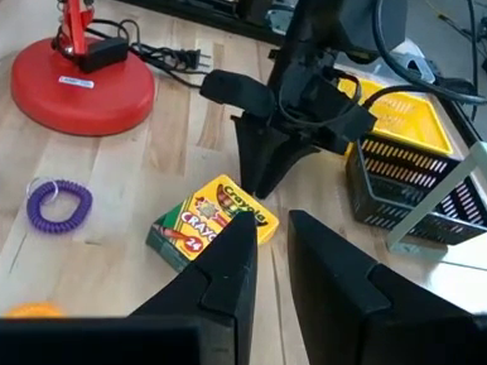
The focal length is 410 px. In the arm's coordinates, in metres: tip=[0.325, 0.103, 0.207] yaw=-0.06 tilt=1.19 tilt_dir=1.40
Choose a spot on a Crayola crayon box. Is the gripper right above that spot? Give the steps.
Crayola crayon box: at (188, 227)
Going straight down, the gripper lands: below the image
Error right in the image ≈ -0.004 m
Error up in the image ≈ 0.150 m
Image right, in the arm's axes = (cos(yaw), sin(yaw)) = (cos(-0.06), sin(-0.06)) = (0.998, -0.060)
Image up, in the arm's axes = (-sin(yaw), cos(yaw)) = (0.060, 0.998)
Move = error right × image right + error up × image up = -0.004 × (0.998, -0.060) + 0.150 × (0.060, 0.998) = (0.005, 0.150) m
New position = tip + move = (0.325, 0.103) + (0.005, 0.150) = (0.330, 0.253) m
Distance to move = √(0.005² + 0.150²) = 0.150 m
Lined up (within 0.02 m)? 0.150 ≥ 0.02, so no
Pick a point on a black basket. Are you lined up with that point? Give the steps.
Black basket: at (393, 171)
Going straight down, the gripper lands: below the image
Error right in the image ≈ 0.245 m
Error up in the image ≈ 0.302 m
Image right, in the arm's axes = (cos(yaw), sin(yaw)) = (cos(-0.06), sin(-0.06)) = (0.998, -0.060)
Image up, in the arm's axes = (-sin(yaw), cos(yaw)) = (0.060, 0.998)
Move = error right × image right + error up × image up = 0.245 × (0.998, -0.060) + 0.302 × (0.060, 0.998) = (0.263, 0.287) m
New position = tip + move = (0.325, 0.103) + (0.263, 0.287) = (0.588, 0.390) m
Distance to move = √(0.263² + 0.287²) = 0.389 m
Lined up (within 0.02 m)? 0.389 ≥ 0.02, so no
